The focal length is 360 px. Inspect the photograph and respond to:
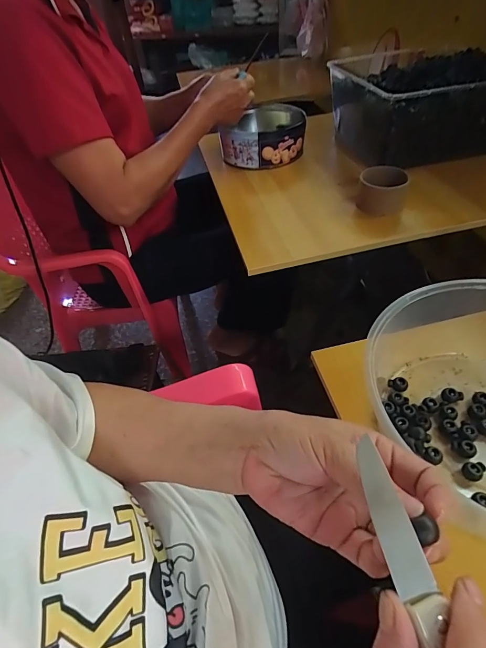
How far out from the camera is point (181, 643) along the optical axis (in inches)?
9.60

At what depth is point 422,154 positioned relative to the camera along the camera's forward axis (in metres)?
0.77

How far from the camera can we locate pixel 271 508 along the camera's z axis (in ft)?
0.75

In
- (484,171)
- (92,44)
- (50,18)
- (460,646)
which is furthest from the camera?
(484,171)

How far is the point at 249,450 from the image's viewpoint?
24.3cm

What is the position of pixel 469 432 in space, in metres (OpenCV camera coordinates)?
(0.209, 0.100, 0.333)

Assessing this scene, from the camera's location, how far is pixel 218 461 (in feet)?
0.84

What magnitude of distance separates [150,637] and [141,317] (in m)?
0.73

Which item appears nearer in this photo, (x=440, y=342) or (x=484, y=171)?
(x=440, y=342)

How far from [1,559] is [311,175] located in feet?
2.70

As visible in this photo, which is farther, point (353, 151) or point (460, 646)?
point (353, 151)

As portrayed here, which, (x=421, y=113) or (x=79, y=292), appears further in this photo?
(x=79, y=292)

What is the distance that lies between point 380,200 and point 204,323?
0.79 meters

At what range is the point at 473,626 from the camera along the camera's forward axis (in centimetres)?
14.7

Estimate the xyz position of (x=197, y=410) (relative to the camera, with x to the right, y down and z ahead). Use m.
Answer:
(-0.037, 0.069, 0.288)

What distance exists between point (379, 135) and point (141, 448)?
731 millimetres

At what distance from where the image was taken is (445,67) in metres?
0.72

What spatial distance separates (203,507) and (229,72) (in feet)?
2.45

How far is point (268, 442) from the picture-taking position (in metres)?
0.23

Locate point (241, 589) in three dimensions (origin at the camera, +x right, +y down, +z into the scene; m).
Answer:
(-0.002, 0.224, 0.304)

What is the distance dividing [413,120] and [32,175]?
0.72 metres

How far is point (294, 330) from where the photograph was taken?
1069mm

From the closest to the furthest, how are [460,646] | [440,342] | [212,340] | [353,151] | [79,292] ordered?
[460,646] → [440,342] → [353,151] → [79,292] → [212,340]
